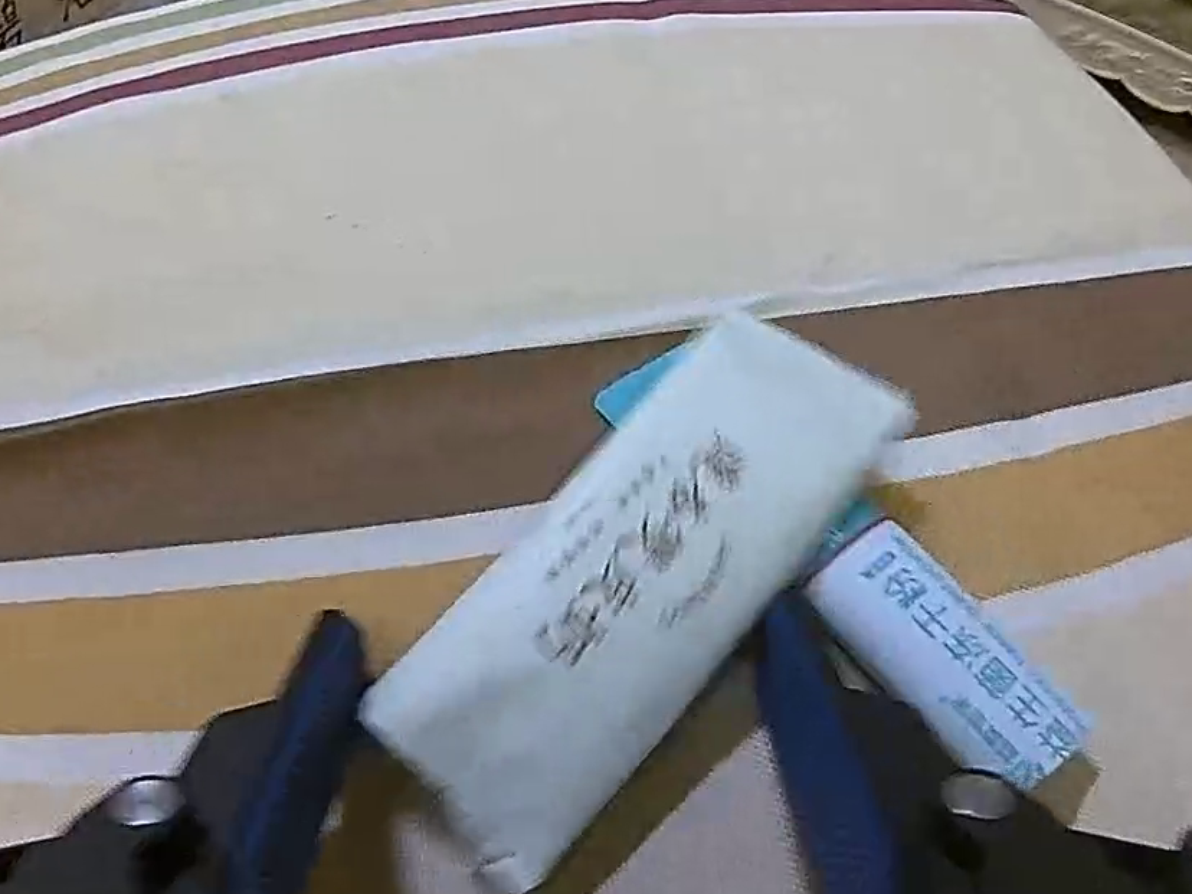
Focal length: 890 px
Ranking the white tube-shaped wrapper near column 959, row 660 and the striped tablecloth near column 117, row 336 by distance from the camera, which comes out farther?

The striped tablecloth is the more distant one.

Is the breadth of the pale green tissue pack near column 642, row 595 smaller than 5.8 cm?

Yes

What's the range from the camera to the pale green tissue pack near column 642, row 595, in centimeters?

About 11.3 cm from the camera.

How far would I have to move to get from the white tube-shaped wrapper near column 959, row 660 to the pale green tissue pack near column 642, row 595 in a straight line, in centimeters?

Looks like 4.5 cm.

